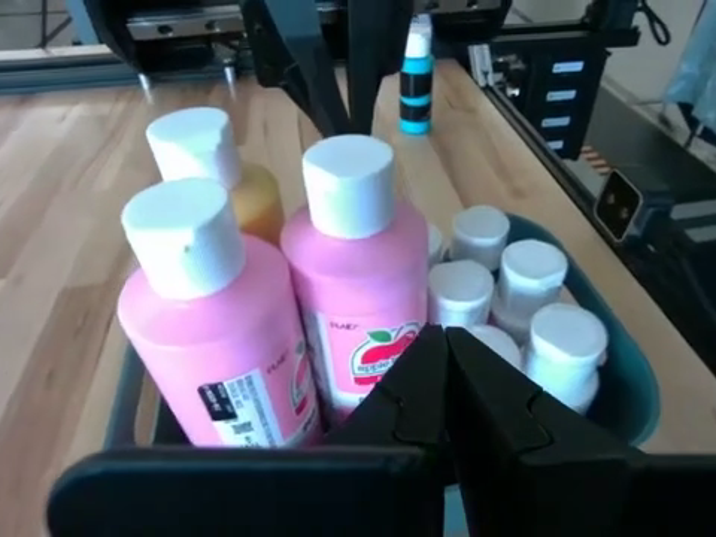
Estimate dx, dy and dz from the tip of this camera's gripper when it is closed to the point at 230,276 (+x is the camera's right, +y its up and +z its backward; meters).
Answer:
(-0.054, 0.018, -0.028)

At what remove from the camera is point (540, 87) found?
0.713 metres

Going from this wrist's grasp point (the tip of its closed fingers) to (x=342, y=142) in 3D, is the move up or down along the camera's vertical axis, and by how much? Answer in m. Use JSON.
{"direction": "up", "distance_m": 0.058}

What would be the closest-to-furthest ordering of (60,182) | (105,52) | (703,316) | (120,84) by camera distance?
1. (703,316)
2. (60,182)
3. (120,84)
4. (105,52)

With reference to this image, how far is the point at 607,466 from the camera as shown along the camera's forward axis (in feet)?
0.119

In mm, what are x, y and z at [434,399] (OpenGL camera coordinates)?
(11, -19, -71)

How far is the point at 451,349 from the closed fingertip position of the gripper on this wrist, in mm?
18

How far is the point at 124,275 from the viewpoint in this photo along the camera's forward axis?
36.7 centimetres

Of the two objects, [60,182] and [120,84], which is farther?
[120,84]

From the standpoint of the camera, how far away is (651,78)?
259.3 centimetres

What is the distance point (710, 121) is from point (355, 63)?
259.0cm

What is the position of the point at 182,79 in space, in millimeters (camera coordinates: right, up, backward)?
(-229, 248, -655)

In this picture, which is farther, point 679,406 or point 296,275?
point 679,406

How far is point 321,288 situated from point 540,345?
84 millimetres

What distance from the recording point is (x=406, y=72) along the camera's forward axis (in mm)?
474

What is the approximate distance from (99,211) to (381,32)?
330 millimetres

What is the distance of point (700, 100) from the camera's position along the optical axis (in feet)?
7.200

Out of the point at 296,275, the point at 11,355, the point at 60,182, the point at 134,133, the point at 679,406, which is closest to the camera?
the point at 296,275

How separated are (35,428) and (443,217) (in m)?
0.303

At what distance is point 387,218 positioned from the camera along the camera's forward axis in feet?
0.472

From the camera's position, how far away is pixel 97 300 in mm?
348

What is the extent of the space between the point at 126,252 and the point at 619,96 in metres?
3.128

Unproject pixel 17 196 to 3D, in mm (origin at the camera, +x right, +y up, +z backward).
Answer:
(-307, 65, -460)

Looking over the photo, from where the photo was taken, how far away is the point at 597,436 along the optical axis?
0.190ft

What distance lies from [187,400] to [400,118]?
431mm

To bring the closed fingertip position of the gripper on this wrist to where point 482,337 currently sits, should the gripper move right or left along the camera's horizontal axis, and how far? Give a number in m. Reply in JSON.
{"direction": "right", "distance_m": 0.026}
